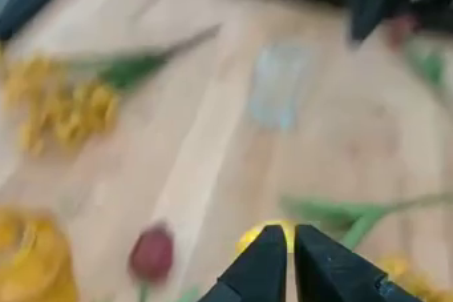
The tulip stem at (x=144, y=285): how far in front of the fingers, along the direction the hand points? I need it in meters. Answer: approximately 0.206 meters
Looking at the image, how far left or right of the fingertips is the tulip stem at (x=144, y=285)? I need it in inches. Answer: left by 3.9 inches
